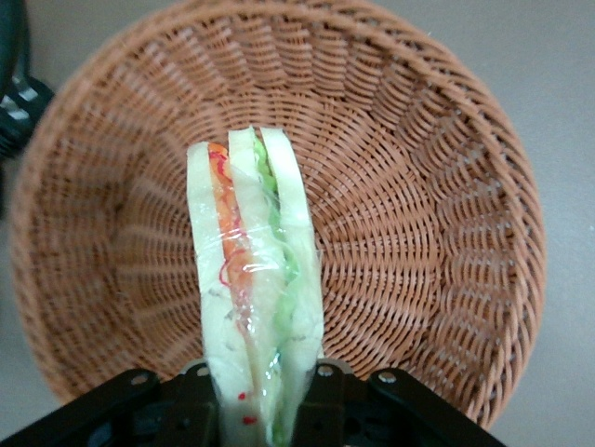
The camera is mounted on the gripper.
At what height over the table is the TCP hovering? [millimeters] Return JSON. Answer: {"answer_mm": 87}
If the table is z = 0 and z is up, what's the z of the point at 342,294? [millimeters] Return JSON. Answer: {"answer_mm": 17}
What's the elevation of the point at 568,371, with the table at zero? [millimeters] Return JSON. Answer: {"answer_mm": 0}
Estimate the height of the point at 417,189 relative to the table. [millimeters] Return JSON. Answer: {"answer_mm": 15}
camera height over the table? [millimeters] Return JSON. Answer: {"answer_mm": 243}
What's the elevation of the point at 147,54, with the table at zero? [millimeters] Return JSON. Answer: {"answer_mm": 50}
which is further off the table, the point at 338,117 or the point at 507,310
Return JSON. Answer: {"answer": "point at 507,310"}
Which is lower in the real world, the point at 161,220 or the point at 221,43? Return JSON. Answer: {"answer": "point at 161,220"}
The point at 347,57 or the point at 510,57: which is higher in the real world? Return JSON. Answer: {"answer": "point at 347,57"}
